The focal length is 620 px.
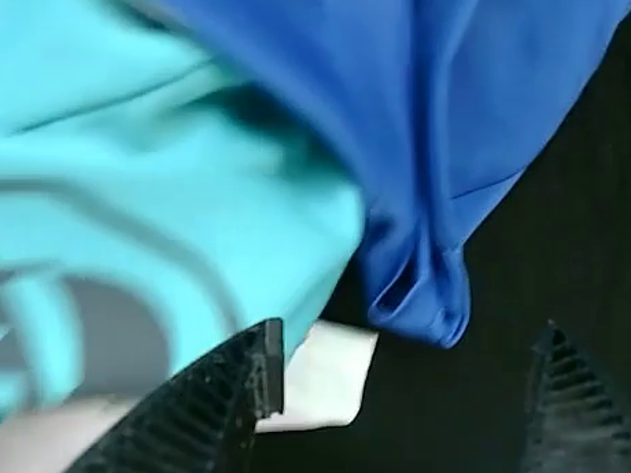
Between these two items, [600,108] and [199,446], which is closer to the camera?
[199,446]

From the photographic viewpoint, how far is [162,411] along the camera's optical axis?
0.330 feet

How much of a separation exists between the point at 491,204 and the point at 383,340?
0.071 metres

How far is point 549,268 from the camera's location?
10.09 inches

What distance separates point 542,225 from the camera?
10.10 inches

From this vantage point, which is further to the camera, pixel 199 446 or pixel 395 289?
pixel 395 289

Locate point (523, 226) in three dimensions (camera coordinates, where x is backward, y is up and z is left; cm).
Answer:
(-25.6, 0.4, -8.6)

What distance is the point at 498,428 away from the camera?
259 millimetres

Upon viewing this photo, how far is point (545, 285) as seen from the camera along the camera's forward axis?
0.841 ft

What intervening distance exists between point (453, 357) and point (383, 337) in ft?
0.101

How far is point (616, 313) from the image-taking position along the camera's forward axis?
0.259 metres

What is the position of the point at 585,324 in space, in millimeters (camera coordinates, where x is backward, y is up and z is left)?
(-259, -37, -113)

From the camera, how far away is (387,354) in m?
0.255

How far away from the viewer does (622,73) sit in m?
0.252

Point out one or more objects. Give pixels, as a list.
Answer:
- teal shirt [117,195]
- blue shirt [458,69]

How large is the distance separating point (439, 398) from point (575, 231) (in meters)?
0.090

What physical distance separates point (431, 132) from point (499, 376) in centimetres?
10.7
